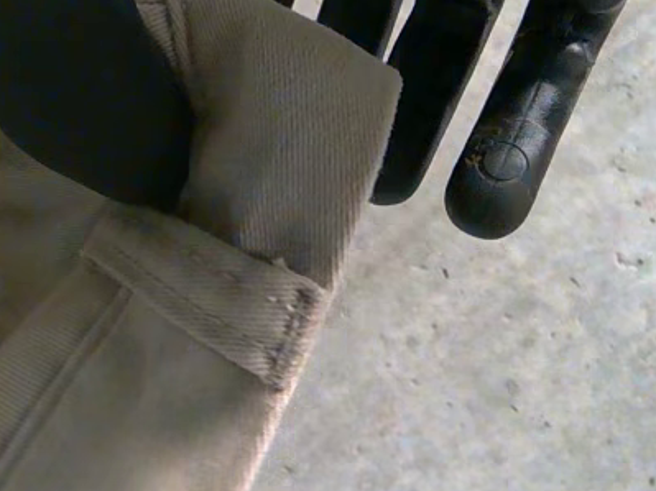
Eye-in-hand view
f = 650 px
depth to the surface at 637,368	631 mm
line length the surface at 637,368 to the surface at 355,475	292 mm
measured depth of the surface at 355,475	675 mm
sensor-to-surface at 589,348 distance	643 mm
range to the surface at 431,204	698 mm
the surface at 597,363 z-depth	639 mm
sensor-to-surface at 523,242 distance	670 mm
